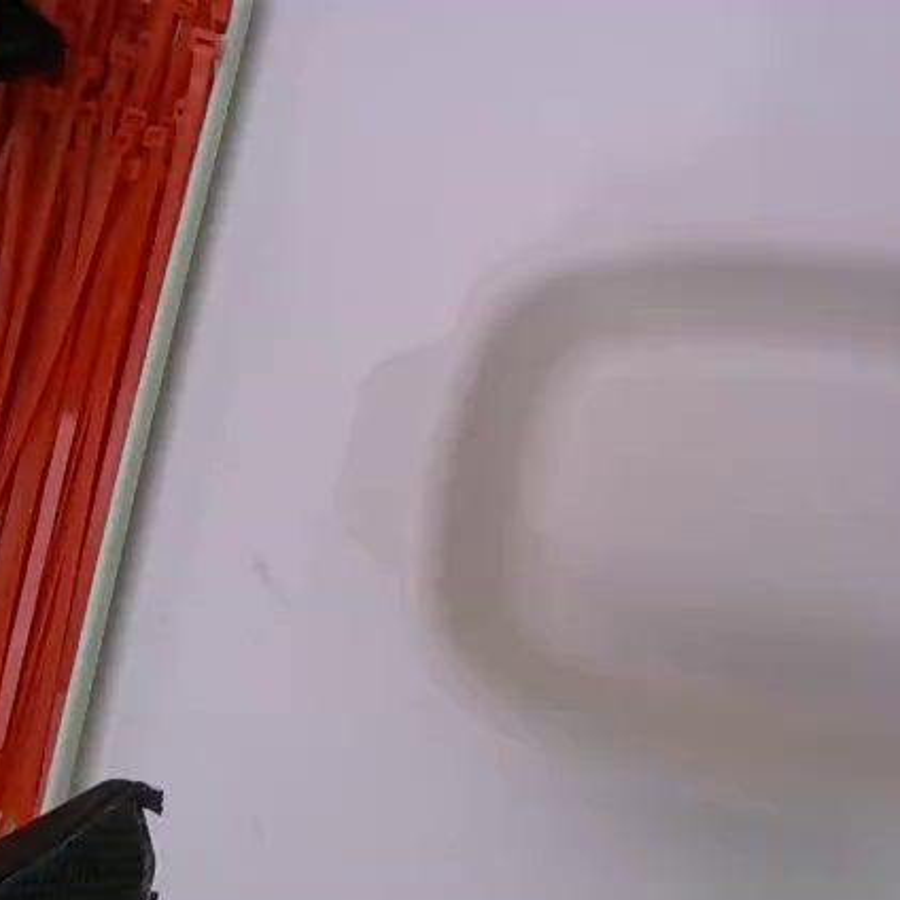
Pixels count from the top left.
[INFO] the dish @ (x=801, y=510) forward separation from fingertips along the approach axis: 15.2 centimeters.
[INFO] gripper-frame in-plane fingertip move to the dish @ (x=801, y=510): 7.3 centimeters to the right, 3.2 centimeters down.
